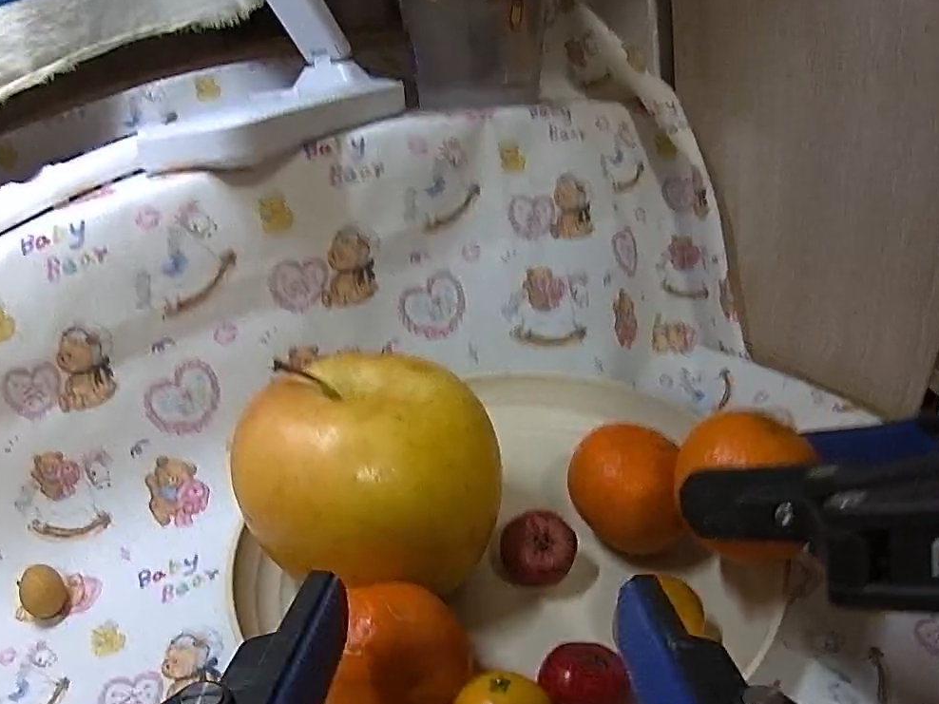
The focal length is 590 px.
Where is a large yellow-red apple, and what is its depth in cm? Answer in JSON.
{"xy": [366, 465], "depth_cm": 15.8}
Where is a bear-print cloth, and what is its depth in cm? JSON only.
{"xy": [49, 401], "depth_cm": 20.4}
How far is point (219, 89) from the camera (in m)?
0.284
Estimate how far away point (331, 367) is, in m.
0.195
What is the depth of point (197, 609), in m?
0.205
